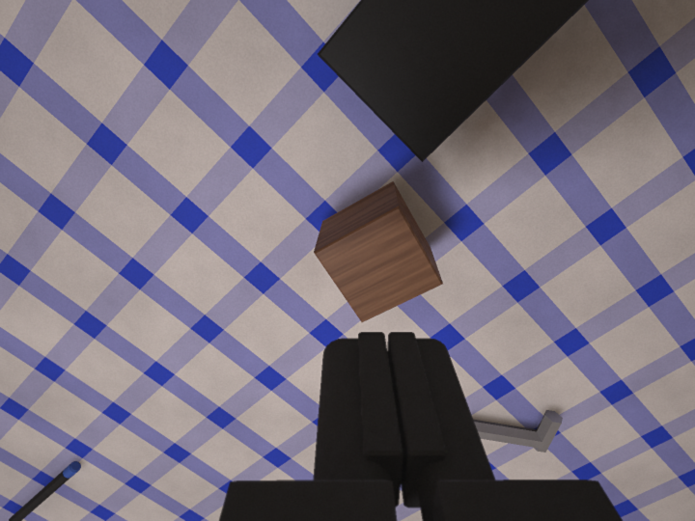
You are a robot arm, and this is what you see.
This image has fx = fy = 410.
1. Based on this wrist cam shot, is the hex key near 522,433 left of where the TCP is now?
no
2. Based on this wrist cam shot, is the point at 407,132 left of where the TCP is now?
no
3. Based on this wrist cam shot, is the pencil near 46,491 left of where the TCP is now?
yes
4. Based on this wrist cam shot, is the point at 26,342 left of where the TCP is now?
yes
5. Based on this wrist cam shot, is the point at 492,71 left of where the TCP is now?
no
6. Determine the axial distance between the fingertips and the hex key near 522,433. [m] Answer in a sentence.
Along the gripper's pointing direction, the hex key near 522,433 lies ahead of the fingertips by 0.087 m.
